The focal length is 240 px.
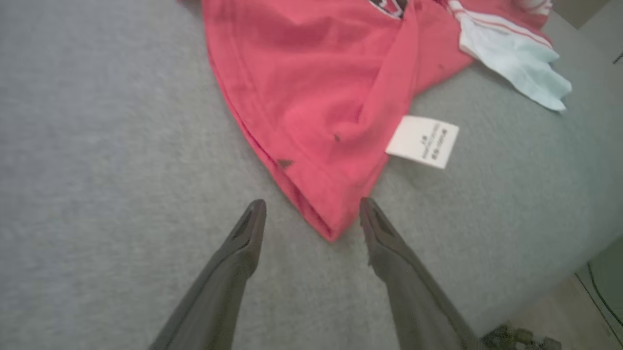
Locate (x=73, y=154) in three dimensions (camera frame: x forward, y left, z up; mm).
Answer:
(99, 104, 14)

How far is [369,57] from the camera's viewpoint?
0.16 meters

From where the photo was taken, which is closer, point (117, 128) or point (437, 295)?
point (437, 295)

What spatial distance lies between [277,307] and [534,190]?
20.1 cm

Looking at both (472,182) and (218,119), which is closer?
(218,119)

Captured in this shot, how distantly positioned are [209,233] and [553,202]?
243 mm

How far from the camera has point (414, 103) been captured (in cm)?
16.2

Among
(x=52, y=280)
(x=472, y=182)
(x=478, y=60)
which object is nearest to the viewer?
(x=52, y=280)

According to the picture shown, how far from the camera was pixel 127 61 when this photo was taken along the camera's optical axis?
0.12 meters

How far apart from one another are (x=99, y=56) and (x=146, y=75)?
1.12 inches

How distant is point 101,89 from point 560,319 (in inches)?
12.31

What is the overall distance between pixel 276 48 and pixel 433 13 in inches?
6.00

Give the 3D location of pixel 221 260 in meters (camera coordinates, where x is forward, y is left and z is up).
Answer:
(0.073, 0.028, -0.023)

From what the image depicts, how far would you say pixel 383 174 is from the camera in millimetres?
137

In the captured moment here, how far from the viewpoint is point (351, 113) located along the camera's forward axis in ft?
0.44

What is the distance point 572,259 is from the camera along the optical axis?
17.0 centimetres

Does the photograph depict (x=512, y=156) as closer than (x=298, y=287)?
No

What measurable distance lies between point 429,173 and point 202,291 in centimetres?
13.7

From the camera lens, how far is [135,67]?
4.82 inches

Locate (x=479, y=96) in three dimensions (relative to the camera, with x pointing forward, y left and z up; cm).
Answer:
(18.6, -13.5, 7.2)

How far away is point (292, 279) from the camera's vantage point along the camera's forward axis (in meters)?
0.11

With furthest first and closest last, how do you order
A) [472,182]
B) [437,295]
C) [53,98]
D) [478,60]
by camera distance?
[478,60], [472,182], [53,98], [437,295]

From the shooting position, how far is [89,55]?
0.12 meters
